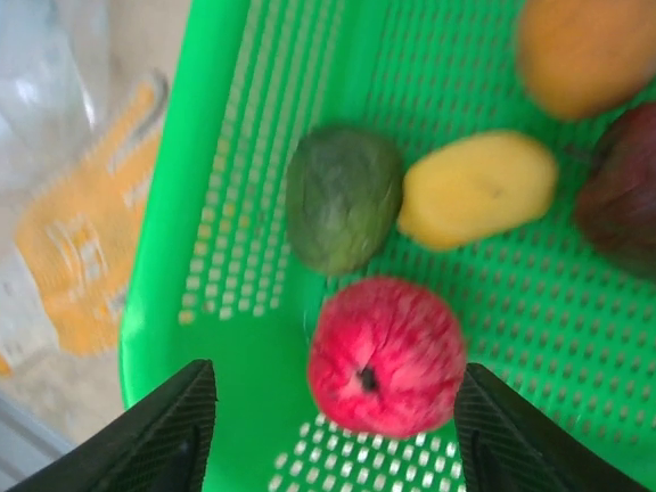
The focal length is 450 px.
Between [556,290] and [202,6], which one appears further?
[556,290]

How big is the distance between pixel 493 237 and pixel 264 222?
0.376ft

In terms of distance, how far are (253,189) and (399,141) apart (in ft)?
0.277

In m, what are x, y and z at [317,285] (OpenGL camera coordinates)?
(-0.006, -0.022, -0.253)

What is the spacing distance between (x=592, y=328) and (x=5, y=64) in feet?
1.416

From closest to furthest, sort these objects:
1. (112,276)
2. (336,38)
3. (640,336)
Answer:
(640,336), (336,38), (112,276)

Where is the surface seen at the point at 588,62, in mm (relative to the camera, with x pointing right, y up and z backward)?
(95, 67, -159)

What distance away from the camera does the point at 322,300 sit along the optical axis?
25.3 centimetres

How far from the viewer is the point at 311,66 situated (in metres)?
0.224

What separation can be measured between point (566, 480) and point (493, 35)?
0.737 ft

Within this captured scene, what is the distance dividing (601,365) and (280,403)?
15.2cm

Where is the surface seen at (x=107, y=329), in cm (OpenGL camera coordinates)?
(-14.4, -5.4, -29.4)

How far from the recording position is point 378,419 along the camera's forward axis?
17.4 cm

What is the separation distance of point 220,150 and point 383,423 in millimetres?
126

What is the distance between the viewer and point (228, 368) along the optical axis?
0.679ft

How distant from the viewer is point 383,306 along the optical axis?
0.186 m

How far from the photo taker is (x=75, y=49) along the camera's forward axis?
0.318 m

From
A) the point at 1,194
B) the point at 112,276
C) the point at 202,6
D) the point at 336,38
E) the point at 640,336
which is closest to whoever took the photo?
the point at 202,6

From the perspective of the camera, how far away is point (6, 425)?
1.069ft

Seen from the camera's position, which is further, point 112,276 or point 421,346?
point 112,276

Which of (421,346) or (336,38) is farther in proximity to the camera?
(336,38)

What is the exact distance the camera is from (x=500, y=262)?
222 millimetres

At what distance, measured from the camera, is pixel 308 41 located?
0.710ft
